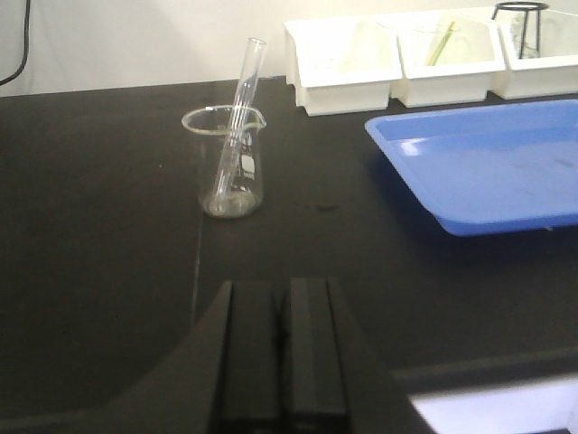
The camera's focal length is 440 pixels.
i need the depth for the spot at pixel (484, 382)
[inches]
11.5 in

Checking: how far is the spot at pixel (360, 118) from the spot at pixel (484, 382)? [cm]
46.0 cm

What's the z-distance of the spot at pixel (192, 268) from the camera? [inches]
15.3 in

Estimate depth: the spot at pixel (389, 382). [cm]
7.6 cm

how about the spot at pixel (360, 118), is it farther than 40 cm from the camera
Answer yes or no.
yes

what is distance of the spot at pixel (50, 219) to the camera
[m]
0.473 m

